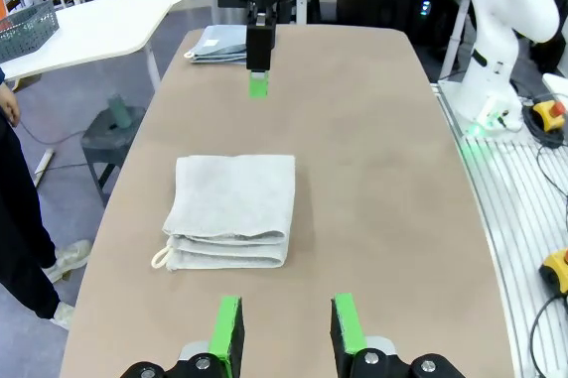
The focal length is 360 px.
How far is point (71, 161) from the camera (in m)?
1.84
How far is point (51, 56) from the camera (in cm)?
91.8
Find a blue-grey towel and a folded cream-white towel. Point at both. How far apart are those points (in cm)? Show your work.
Blue-grey towel: at (216, 45), depth ≈ 78.9 cm
Folded cream-white towel: at (230, 212), depth ≈ 52.1 cm
Gap across the image ≈ 41.9 cm
Depth gap = 78.9 - 52.1 = 26.8 cm
Straight-line distance = √(gap across the image² + depth gap²) = √(41.9² + 26.8²) = 49.7 cm
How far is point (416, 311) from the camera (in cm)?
43.4
